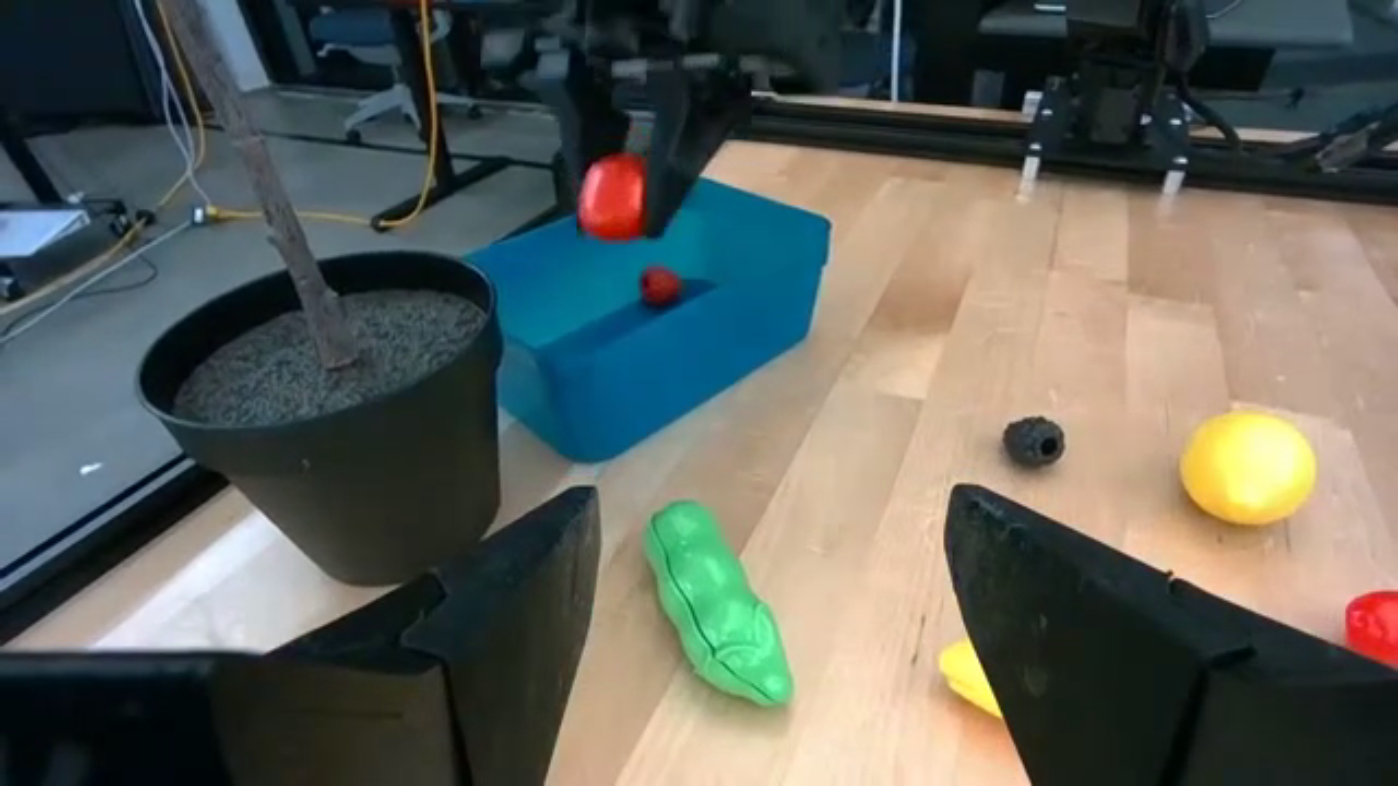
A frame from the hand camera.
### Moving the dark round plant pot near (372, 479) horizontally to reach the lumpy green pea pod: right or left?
right

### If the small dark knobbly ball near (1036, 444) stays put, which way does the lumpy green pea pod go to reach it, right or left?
right

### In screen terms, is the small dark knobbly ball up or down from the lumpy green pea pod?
up

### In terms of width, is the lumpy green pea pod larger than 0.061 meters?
no

